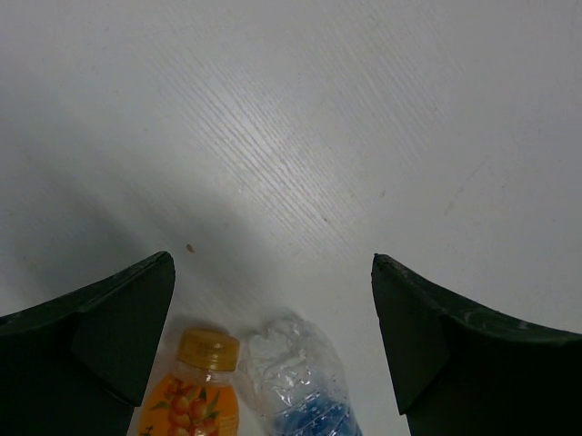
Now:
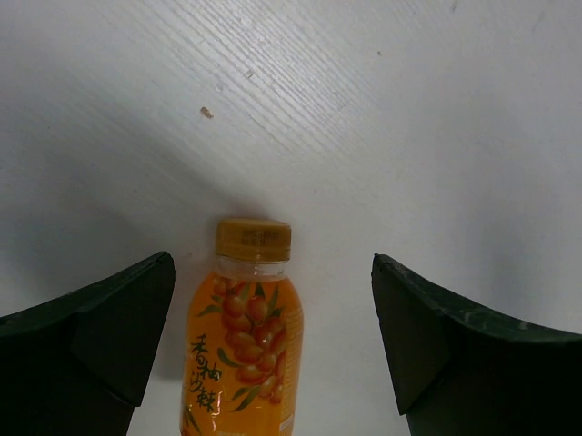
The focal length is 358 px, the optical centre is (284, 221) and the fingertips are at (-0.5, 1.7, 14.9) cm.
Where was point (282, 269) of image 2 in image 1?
[227, 378]
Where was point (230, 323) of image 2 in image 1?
[174, 419]
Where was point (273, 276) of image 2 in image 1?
[218, 383]
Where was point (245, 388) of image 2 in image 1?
out of view
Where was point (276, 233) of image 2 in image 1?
[226, 348]
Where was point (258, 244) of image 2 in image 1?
[209, 355]
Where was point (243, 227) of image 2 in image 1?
[200, 340]
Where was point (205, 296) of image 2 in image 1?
[160, 393]
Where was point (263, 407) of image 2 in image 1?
out of view
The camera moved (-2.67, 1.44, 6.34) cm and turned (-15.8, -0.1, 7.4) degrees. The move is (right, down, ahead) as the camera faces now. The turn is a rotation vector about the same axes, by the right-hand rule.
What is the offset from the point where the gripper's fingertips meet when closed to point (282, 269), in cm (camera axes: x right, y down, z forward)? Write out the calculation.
Same point in image 1: (227, 378)
Lens distortion: small
Without the rotation = (227, 378) rotated by (15.8, 0.1, -7.4) degrees = (245, 276)
Disparity in x = 245 - 282 = -37 px
Pixels from centre = 245 - 284 = -39 px
Depth = (focal length * move right - pixels from centre * move ahead) / disparity = (358 * (-2.67) - (-39) * 6.34) / (-37) = (-955.86 - (-247.26)) / (-37) = -708.6 / (-37) = 19.2 cm
Right of the camera = (x - centre x) * depth / focal length = (282 - 284) * 19.2 / 358 = -0.1 cm
Down from the camera = (y - centre y) * depth / focal length = (269 - 221) * 19.2 / 358 = 2.6 cm
From the fingertips = (right, down, depth) - fingertips = (-0.1, 2.6, 19.2) - (-0.5, 1.7, 14.9) = (0.4, 0.9, 4.3) cm
If I closed now, would that point be between the fingertips? no
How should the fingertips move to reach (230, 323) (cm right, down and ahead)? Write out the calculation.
Same point in image 1: (174, 419)
Lens distortion: small
Without the rotation = (174, 419) rotated by (15.8, 0.1, -7.4) degrees = (204, 315)
Disparity in x = 204 - 230 = -26 px
Pixels from centre = 204 - 284 = -80 px
Depth = (focal length * move right - pixels from centre * move ahead) / disparity = (358 * (-2.67) - (-80) * 6.34) / (-26) = (-955.86 - (-507.2)) / (-26) = -448.66 / (-26) = 17.3 cm
Right of the camera = (x - centre x) * depth / focal length = (230 - 284) * 17.3 / 358 = -2.6 cm
Down from the camera = (y - centre y) * depth / focal length = (323 - 221) * 17.3 / 358 = 4.9 cm
From the fingertips = (right, down, depth) - fingertips = (-2.6, 4.9, 17.3) - (-0.5, 1.7, 14.9) = (-2.1, 3.2, 2.4) cm
If I closed now, would that point be between the fingertips? no
